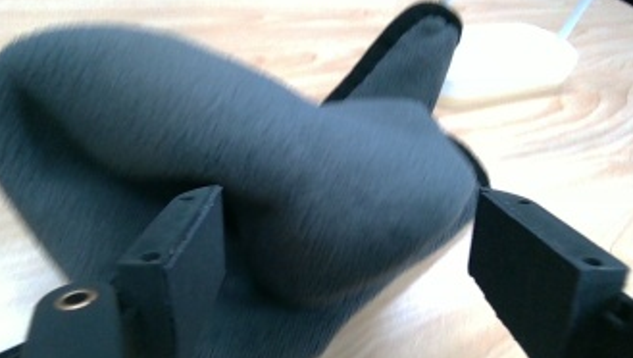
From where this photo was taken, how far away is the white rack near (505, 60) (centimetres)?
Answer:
roughly 35.1 cm
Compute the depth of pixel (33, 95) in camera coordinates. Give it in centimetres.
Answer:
roughly 9.4 cm
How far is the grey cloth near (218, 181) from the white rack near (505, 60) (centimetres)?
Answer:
roughly 32.6 cm
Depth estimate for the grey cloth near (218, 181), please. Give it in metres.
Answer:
roughly 0.097 m
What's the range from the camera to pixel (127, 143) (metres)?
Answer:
roughly 0.109 m
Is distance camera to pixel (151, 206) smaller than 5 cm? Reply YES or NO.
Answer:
NO
